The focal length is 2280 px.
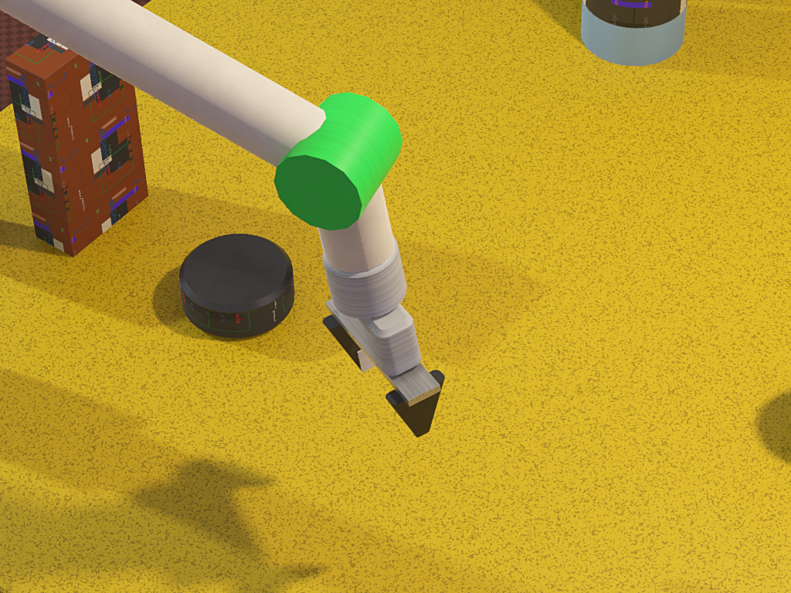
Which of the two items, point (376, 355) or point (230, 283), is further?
point (230, 283)

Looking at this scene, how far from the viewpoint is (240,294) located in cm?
168.2

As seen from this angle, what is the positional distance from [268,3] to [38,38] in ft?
1.17

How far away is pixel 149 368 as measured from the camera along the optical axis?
1678mm

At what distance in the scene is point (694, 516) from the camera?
156.8 centimetres

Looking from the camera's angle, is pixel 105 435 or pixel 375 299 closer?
pixel 375 299

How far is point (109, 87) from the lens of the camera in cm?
170.9

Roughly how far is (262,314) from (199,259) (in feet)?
0.23

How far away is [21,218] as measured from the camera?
5.898 feet

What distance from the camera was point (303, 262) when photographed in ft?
5.76

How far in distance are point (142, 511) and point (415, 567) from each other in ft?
0.64

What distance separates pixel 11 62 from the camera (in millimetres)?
1655

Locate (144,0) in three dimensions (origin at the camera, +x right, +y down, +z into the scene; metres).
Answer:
(-0.346, -0.407, 3.136)

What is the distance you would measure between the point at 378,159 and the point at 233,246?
0.39 metres

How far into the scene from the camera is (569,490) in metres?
1.59

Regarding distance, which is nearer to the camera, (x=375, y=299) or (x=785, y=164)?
(x=375, y=299)

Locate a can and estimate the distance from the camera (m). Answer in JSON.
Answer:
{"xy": [237, 286], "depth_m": 1.688}

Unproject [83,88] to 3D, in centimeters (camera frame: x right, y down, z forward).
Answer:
(-23.0, -15.4, 168.2)
